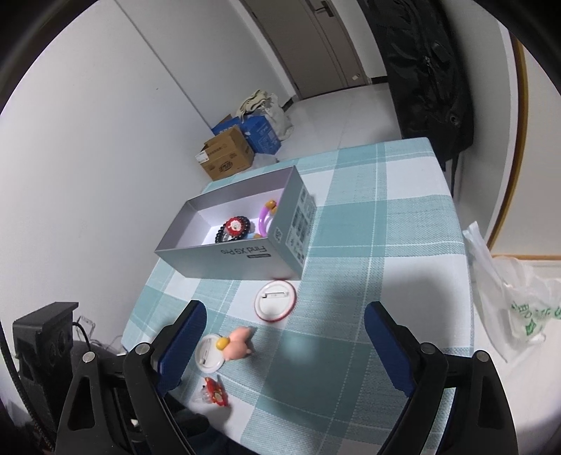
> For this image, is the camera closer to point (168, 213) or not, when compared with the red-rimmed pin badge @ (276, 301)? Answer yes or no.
no
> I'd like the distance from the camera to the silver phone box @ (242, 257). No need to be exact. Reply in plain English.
The depth is 18 centimetres.
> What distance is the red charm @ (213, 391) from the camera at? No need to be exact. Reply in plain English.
I'd estimate 14 centimetres.
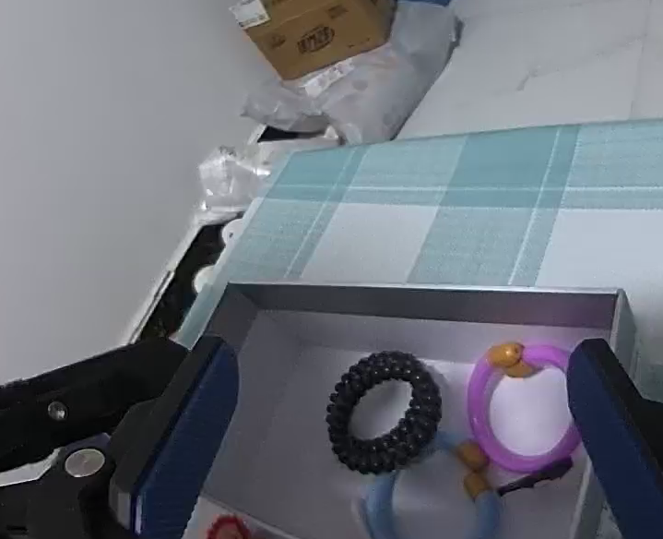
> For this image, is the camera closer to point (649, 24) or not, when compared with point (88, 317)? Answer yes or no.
yes
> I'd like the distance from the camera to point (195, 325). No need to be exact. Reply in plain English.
The depth is 36 centimetres.
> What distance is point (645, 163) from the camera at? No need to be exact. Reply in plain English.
I'd estimate 24 centimetres.
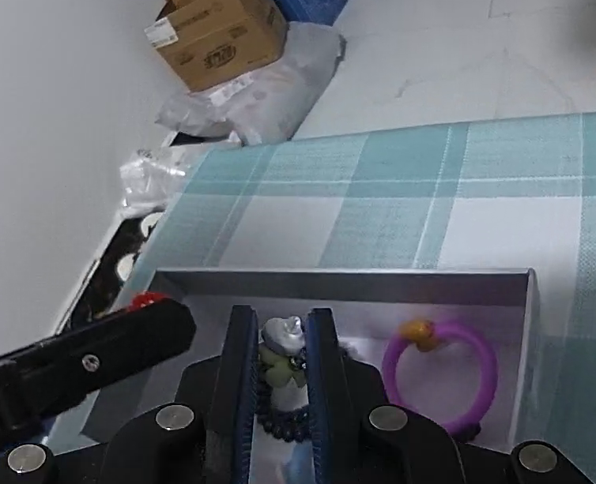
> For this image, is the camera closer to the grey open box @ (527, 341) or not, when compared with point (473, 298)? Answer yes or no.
yes
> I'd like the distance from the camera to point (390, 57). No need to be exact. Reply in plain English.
The depth is 106 centimetres.
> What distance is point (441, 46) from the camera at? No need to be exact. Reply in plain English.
I'd estimate 99 centimetres.
